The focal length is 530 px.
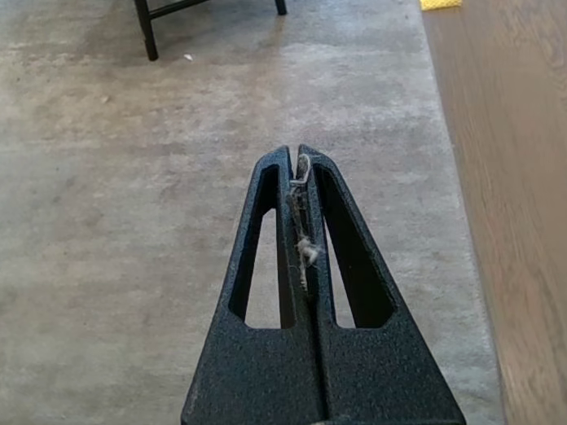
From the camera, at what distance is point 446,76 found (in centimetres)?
134.1

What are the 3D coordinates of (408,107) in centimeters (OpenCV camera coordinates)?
(29.7, -25.2, 128.2)

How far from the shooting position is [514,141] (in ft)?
3.950

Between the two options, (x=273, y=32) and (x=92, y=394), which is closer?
(x=92, y=394)

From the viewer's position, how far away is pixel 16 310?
104.2cm

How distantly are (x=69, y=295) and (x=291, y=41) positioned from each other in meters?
0.892

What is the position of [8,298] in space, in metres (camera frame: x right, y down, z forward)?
(-0.572, 0.179, 1.057)

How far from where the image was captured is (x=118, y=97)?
1383 mm

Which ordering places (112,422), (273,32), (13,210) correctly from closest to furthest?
(112,422) < (13,210) < (273,32)

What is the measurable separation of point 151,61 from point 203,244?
0.647 meters

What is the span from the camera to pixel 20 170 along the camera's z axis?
1.258 m

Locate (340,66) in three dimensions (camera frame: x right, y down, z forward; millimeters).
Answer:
(147, -385, 1386)

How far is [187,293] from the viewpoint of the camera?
3.405ft

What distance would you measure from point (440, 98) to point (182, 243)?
71.1 centimetres

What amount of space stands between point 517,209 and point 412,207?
0.683ft

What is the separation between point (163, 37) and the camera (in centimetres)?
151.8

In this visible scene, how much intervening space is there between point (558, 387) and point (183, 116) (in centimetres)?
97.9

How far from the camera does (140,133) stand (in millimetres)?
1296

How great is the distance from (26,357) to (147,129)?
60.3 centimetres

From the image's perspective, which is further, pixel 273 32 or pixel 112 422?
pixel 273 32

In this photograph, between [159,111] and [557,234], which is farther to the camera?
[159,111]

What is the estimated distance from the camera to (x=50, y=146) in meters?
1.298

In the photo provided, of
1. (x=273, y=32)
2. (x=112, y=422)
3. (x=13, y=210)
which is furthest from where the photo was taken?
(x=273, y=32)
